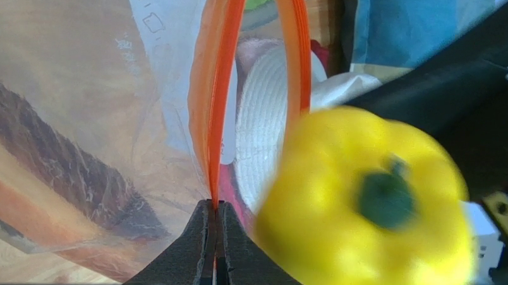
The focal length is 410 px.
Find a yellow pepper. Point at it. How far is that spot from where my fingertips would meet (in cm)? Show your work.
Where the fingertips would meet: at (216, 212), depth ≈ 14.9 cm
Yellow pepper: at (362, 226), depth ≈ 12.1 cm
Ahead = object depth - fingertip depth = 12.1 - 14.9 = -2.8 cm
Right of the fingertips ≈ 4.3 cm
Down from the fingertips ≈ 0.1 cm
Straight-line distance = √(ahead² + right² + down²) = √((-2.8)² + 4.3² + 0.1²) = 5.1 cm
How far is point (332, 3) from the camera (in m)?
0.652
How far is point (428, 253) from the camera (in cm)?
11.7
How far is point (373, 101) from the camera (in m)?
0.164
